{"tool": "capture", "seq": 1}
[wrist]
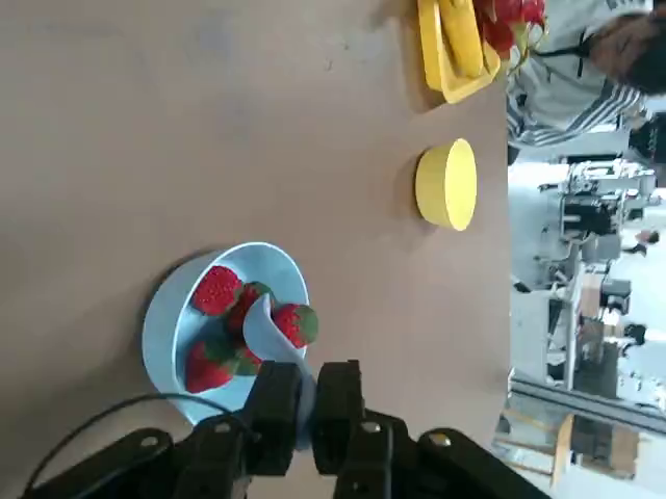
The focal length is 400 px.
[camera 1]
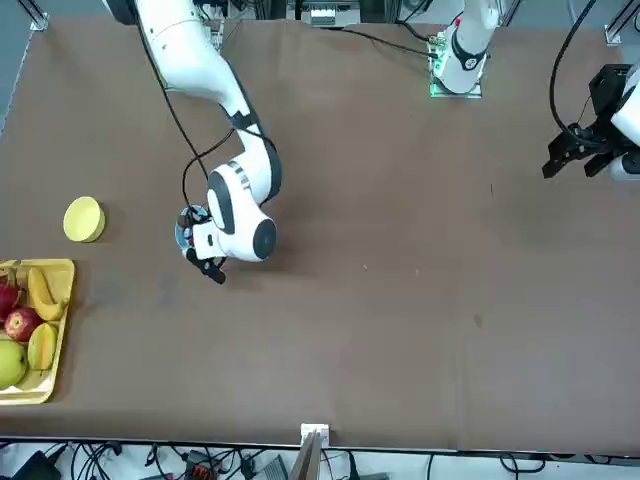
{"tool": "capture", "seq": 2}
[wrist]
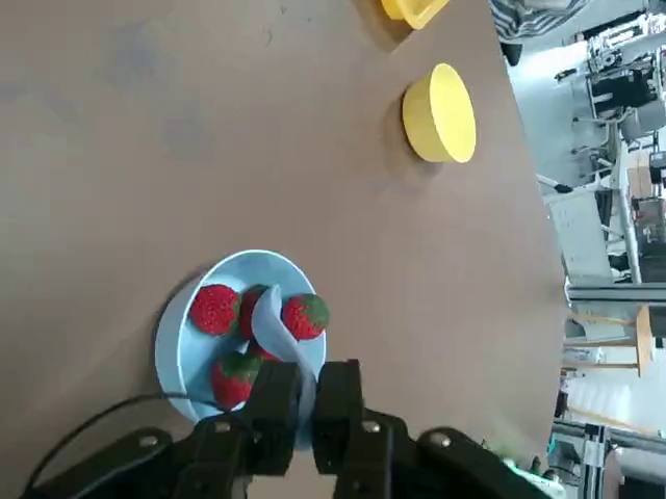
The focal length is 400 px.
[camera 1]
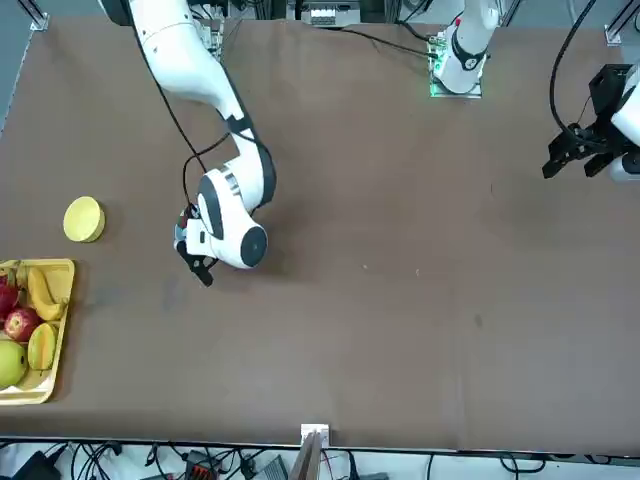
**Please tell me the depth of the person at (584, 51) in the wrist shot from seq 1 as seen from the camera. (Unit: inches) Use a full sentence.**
Measured from the camera, the person at (584, 51) in the wrist shot from seq 1 is 40.5 inches away.

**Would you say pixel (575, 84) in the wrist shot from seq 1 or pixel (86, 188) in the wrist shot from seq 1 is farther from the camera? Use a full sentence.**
When pixel (575, 84) in the wrist shot from seq 1 and pixel (86, 188) in the wrist shot from seq 1 are compared by camera distance, the farther is pixel (575, 84) in the wrist shot from seq 1.

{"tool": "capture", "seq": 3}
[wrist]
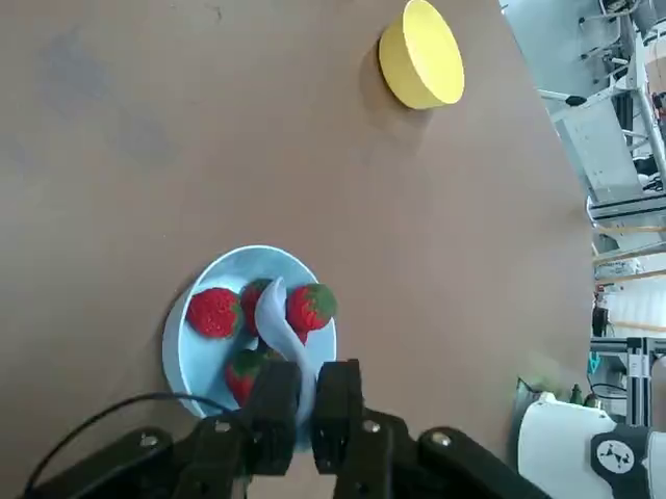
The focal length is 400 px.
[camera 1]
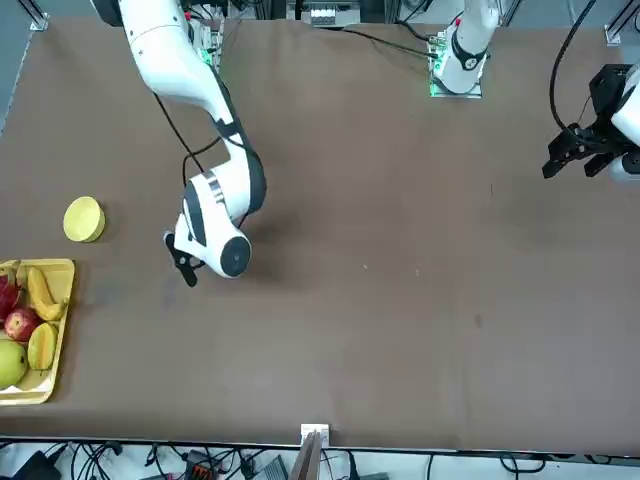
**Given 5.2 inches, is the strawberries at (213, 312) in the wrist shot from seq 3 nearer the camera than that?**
No

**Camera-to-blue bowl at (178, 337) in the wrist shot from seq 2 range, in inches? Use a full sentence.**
Looking through the camera, the blue bowl at (178, 337) in the wrist shot from seq 2 is about 8.4 inches away.

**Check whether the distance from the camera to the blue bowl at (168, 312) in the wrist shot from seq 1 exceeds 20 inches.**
No

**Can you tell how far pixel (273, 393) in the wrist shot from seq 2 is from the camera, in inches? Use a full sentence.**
Pixel (273, 393) in the wrist shot from seq 2 sits 4.9 inches from the camera.

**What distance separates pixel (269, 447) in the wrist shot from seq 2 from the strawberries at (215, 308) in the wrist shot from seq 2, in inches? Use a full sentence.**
The distance separating pixel (269, 447) in the wrist shot from seq 2 and the strawberries at (215, 308) in the wrist shot from seq 2 is roughly 5.8 inches.

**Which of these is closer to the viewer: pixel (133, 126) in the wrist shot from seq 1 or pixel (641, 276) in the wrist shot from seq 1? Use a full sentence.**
Pixel (133, 126) in the wrist shot from seq 1 and pixel (641, 276) in the wrist shot from seq 1 differ in depth, and the closer of them is pixel (133, 126) in the wrist shot from seq 1.

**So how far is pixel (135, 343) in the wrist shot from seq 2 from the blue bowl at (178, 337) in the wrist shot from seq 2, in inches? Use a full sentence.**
The blue bowl at (178, 337) in the wrist shot from seq 2 lies at a distance from pixel (135, 343) in the wrist shot from seq 2 of about 1.8 inches.

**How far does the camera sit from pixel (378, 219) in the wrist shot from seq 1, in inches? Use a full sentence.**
From the look of it, pixel (378, 219) in the wrist shot from seq 1 is 17.9 inches from the camera.

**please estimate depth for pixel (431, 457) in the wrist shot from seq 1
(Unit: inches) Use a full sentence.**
Looking through the camera, pixel (431, 457) in the wrist shot from seq 1 is about 3.9 inches away.

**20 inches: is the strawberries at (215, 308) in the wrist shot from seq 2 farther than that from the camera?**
No

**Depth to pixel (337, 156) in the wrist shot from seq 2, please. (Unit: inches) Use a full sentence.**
Pixel (337, 156) in the wrist shot from seq 2 lies at roughly 15.4 inches from the camera.

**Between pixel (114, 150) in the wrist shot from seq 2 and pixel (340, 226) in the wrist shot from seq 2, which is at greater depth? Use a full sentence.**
Of pixel (114, 150) in the wrist shot from seq 2 and pixel (340, 226) in the wrist shot from seq 2, the one with the larger depth is pixel (340, 226) in the wrist shot from seq 2.

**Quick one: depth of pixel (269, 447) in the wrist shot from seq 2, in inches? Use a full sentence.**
The distance from the camera to pixel (269, 447) in the wrist shot from seq 2 is 4.4 inches.

